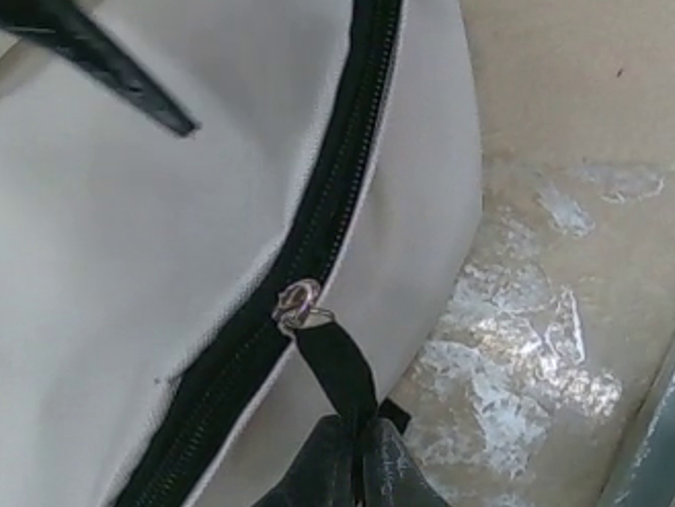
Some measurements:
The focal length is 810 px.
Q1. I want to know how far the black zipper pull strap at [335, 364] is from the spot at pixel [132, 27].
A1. That's roughly 16.7 cm.

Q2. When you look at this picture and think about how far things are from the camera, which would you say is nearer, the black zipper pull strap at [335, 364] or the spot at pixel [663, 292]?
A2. The closer one is the black zipper pull strap at [335, 364].

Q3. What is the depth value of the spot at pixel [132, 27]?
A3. It's 27.6 cm away.

